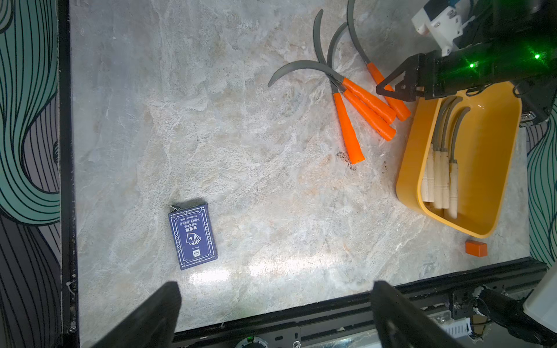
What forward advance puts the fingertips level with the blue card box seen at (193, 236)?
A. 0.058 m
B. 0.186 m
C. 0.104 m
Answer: B
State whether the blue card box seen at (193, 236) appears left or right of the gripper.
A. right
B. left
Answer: B
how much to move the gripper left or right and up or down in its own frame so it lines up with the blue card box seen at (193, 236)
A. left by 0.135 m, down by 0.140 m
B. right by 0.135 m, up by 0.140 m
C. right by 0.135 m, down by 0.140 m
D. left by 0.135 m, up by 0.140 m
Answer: A
